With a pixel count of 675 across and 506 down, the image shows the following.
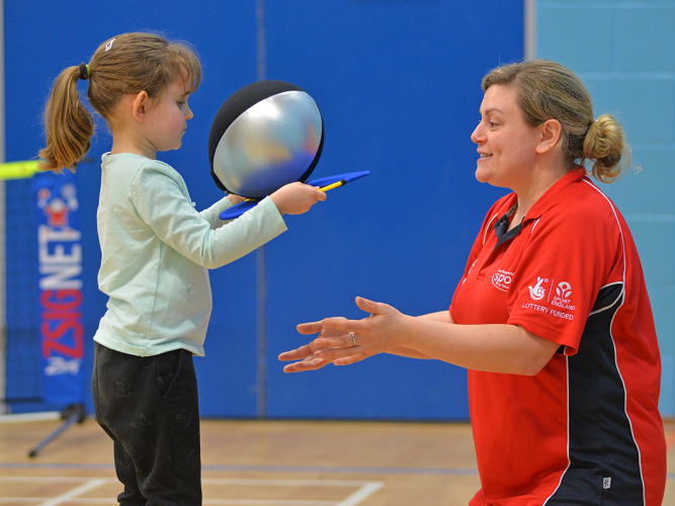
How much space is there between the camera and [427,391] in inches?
302

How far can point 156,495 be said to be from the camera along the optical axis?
3.07 metres

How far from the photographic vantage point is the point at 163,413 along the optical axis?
3.09 metres

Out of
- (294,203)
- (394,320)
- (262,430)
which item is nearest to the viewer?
(394,320)

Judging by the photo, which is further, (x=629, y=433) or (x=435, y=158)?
(x=435, y=158)

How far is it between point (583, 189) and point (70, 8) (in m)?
5.55

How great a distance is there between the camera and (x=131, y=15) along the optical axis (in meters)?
7.88

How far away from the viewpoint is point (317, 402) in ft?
25.6

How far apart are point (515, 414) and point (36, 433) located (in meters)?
5.03

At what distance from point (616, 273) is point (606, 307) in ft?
0.20

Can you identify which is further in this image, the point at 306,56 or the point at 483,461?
the point at 306,56

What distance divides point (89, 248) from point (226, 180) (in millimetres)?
5020

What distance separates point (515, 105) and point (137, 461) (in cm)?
104

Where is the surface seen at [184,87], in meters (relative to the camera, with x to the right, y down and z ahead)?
(-0.31, -0.34, 3.20)

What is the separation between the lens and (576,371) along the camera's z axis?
8.93 ft

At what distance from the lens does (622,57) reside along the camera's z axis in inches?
290

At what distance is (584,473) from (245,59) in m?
5.29

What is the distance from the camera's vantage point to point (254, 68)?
7739 mm

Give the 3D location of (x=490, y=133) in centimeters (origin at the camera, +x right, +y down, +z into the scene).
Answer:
(30, -23, 302)

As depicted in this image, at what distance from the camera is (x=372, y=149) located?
7.67 meters

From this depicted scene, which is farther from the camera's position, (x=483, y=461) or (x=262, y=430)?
(x=262, y=430)

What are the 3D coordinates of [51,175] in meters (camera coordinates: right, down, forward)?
(-1.37, -0.37, 7.45)

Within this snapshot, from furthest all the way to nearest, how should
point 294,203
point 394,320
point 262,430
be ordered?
1. point 262,430
2. point 294,203
3. point 394,320
